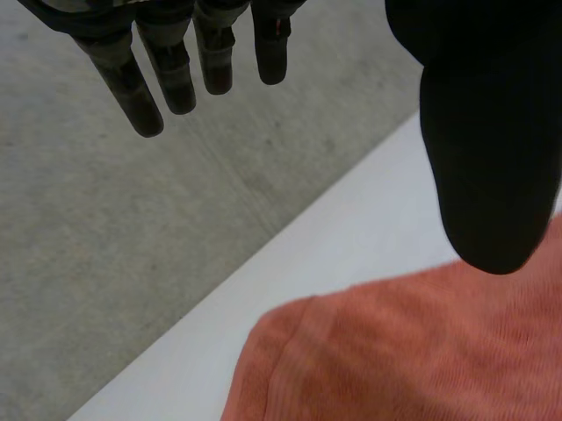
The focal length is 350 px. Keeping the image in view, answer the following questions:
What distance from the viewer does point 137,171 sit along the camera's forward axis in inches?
22.42

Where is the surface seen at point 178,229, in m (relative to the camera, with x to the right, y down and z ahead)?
(-0.179, 0.028, 0.599)

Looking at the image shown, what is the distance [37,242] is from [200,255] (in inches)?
9.70

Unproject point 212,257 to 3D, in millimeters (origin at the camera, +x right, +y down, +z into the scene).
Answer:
(-126, 80, 624)

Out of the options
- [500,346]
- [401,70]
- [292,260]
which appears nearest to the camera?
[500,346]

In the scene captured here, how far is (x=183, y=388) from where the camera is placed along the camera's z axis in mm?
397

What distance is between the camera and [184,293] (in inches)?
23.77

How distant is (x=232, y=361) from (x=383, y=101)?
2.138 feet

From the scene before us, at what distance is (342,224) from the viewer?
1.694ft

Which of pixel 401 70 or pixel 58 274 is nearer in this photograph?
pixel 58 274

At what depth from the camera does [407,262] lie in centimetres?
34.1

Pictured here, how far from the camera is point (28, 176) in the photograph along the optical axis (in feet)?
1.659

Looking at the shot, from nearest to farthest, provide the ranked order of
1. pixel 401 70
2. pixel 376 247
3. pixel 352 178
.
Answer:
pixel 376 247, pixel 352 178, pixel 401 70

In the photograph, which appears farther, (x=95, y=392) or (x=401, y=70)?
(x=401, y=70)

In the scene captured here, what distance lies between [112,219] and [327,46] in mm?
543

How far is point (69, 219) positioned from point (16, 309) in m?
0.148

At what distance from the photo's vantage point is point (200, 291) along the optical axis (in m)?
0.614

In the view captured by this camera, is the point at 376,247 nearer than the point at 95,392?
Yes

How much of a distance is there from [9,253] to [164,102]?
0.328 meters

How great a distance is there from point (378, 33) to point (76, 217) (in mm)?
722

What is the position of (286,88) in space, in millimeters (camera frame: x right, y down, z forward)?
(9, -249, 682)

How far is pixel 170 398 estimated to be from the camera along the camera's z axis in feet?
1.287

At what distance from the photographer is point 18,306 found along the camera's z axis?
503mm
